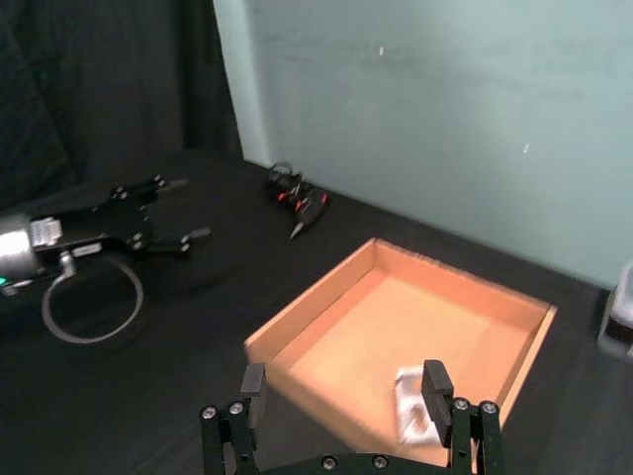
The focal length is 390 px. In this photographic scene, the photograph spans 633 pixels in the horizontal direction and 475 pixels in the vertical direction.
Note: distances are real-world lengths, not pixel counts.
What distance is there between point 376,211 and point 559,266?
1.339 feet

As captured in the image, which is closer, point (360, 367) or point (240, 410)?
point (240, 410)

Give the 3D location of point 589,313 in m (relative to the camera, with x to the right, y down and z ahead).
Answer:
(0.289, 0.079, 0.407)

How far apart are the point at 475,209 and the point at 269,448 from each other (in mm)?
664

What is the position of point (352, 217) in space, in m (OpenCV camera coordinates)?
(0.055, -0.032, 0.586)

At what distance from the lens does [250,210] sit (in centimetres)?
61.8

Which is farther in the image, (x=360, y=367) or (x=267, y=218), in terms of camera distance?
(x=267, y=218)

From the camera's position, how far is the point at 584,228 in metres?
0.68

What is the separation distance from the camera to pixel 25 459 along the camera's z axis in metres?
0.30

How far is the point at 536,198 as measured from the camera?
0.71m

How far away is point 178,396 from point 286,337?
10.8 cm

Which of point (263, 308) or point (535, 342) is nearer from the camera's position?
point (535, 342)

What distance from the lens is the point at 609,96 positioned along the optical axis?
0.57 meters

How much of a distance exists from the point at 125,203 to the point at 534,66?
2.097 feet

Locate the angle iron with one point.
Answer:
(409, 414)

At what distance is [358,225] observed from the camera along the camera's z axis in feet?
1.86

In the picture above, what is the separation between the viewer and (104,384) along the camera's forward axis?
353mm

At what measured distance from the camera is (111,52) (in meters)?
0.76
